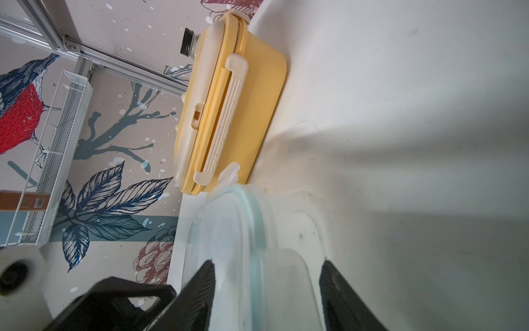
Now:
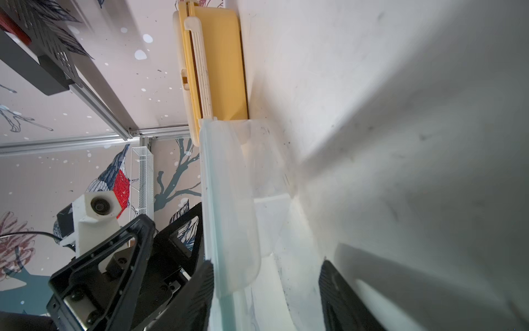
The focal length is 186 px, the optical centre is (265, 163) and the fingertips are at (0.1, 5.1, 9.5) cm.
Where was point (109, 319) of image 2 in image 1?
out of view
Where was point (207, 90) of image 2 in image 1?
[220, 145]
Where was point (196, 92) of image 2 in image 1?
[207, 141]
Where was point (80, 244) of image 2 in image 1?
out of view
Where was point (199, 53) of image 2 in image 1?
[230, 104]
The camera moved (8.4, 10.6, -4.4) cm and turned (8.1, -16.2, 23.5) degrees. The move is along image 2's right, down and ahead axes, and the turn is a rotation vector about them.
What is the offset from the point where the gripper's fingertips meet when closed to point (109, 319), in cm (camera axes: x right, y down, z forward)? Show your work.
Match in image 1: out of view, so can't triangulate
Depth by eye: about 12.3 cm
Right of the camera: about -10.4 cm
Down from the camera: about 9.6 cm
Offset = (right, down, depth) - fingertips = (-10.4, 9.6, 12.3) - (0.1, 5.1, 9.5) = (-10.5, 4.5, 2.8) cm
Would closing now pinch that exact spot? no
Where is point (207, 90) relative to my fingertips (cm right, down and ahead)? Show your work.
Match in image 1: (220, 145)
Lens distortion: small
Without the rotation = (220, 145) rotated by (-8.1, 16.2, -23.5) degrees = (274, 179)
Parallax in y = 179 - 90 = 89 px
Pixels from centre = 179 - 163 = 16 px
Depth = (focal length * move down - pixels from centre * move ahead) / parallax = (186 * 10.6 - 16 * (-4.4)) / 89 = (1971.6 - (-70.4)) / 89 = 2042 / 89 = 22.9 cm
Right of the camera: about -7.2 cm
Down from the camera: about -8.4 cm
Offset = (right, down, depth) - fingertips = (-7.2, -8.4, 22.9) - (0.1, 5.1, 9.5) = (-7.3, -13.5, 13.4) cm
Would closing now pinch that exact spot? no
